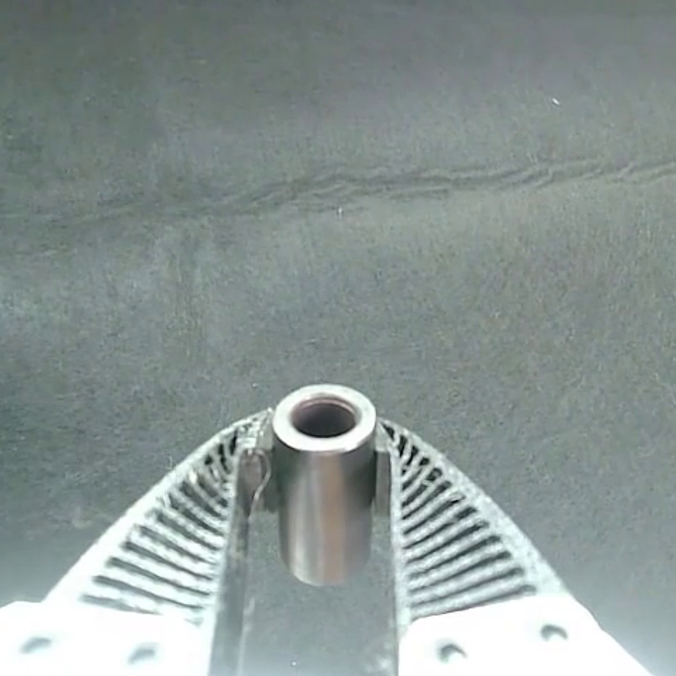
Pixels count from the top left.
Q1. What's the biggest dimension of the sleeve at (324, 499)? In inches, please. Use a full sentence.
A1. The real-world length of the sleeve at (324, 499) comes to approximately 1.7 inches.

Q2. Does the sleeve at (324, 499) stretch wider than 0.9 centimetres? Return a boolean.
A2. True

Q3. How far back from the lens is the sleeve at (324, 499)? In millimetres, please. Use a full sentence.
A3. From the viewpoint of this photo, the sleeve at (324, 499) is 123 millimetres away.

